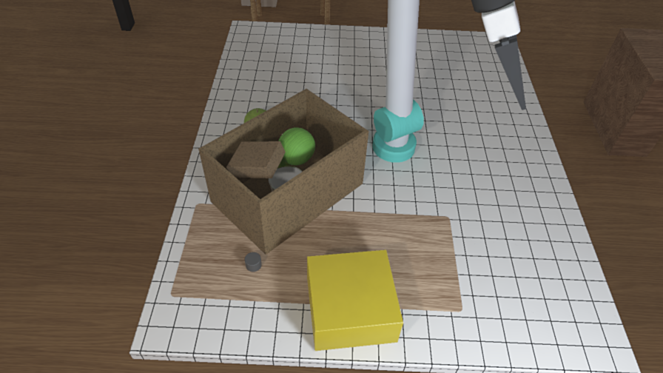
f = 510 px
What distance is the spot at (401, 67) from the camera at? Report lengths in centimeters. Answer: roughly 110.9 cm
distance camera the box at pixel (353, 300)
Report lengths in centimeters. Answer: roughly 91.8 cm
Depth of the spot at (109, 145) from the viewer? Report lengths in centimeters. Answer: roughly 226.5 cm
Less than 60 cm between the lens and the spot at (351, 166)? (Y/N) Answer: N
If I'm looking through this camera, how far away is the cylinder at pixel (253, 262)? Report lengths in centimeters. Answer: roughly 103.2 cm
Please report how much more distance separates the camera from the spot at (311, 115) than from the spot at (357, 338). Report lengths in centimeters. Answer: roughly 29.5 cm
